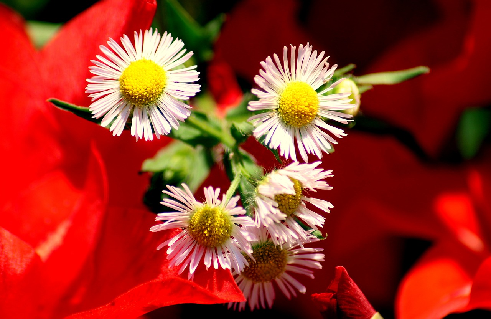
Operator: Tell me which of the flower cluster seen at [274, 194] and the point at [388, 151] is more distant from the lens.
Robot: point at [388, 151]
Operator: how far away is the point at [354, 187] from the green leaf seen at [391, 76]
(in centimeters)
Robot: 3.2
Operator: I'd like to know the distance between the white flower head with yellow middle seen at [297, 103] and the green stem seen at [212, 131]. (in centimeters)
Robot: 1.8
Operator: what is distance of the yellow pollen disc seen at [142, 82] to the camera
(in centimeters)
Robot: 11.3
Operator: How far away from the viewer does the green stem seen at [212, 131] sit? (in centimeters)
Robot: 12.5
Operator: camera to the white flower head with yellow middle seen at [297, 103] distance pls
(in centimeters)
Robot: 11.3
